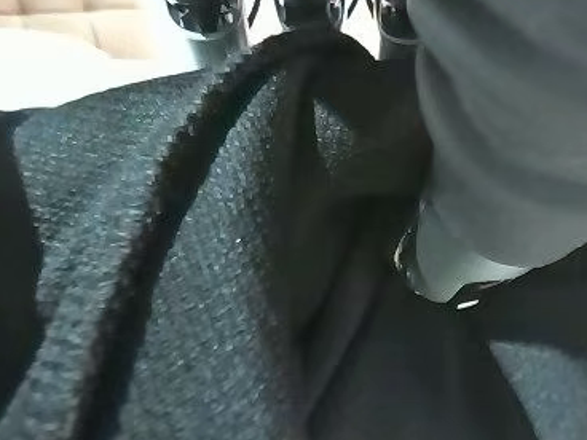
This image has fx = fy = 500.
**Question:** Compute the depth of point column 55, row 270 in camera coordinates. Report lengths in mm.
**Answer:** 55 mm

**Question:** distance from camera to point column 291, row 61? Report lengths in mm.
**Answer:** 62 mm

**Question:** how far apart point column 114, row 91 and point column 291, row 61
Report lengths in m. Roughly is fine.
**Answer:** 0.02 m

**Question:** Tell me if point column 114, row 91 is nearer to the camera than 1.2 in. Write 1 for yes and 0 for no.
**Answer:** 0

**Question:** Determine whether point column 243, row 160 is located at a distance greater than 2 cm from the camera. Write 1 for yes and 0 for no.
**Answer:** 1

